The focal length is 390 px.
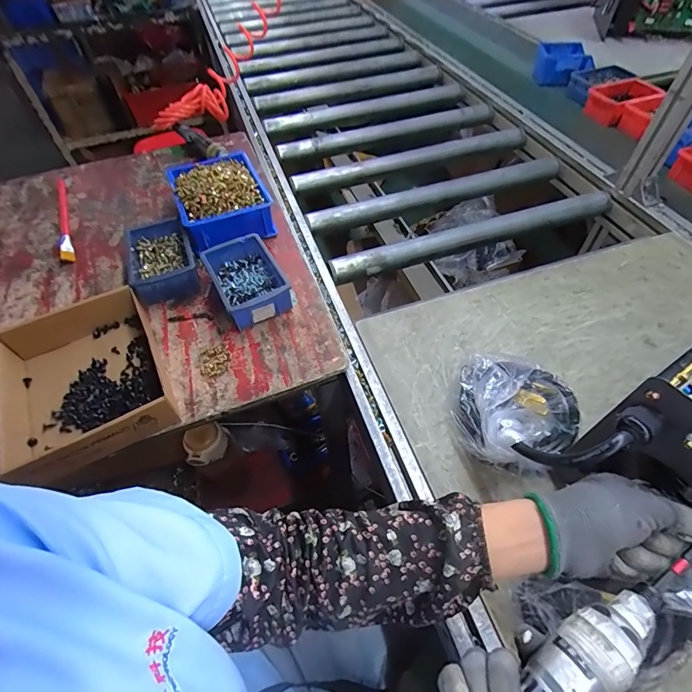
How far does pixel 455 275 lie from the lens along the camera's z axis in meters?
1.18

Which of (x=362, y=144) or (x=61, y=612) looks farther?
(x=362, y=144)

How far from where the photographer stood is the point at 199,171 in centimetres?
68.8

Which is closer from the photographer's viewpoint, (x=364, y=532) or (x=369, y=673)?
(x=364, y=532)

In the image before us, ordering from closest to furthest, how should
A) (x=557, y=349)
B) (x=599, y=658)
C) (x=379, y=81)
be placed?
(x=599, y=658), (x=557, y=349), (x=379, y=81)

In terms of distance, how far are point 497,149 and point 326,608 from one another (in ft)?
3.43

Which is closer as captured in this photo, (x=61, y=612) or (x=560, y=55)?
(x=61, y=612)

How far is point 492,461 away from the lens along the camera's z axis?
1.442ft

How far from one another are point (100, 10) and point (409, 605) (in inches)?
95.96

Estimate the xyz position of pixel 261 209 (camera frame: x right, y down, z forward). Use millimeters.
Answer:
(-140, -227, 656)

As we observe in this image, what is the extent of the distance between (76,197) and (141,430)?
0.63 metres

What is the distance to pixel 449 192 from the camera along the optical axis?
0.85m

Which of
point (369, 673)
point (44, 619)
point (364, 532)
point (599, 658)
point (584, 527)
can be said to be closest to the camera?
point (44, 619)

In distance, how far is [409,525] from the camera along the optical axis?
32.3 cm

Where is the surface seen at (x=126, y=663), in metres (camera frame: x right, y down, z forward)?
(-0.106, 0.154, 0.191)

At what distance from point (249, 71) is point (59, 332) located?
3.892 feet

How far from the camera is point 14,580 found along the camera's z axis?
6.42 inches

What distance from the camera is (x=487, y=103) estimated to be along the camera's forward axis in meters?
1.05

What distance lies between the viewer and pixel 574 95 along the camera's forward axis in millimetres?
1038

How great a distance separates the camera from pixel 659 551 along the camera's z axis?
29.0 centimetres

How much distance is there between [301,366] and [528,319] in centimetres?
34.9

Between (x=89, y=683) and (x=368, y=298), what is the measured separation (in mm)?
1124

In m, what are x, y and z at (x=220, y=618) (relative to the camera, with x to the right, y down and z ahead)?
(-0.086, 0.186, 0.270)
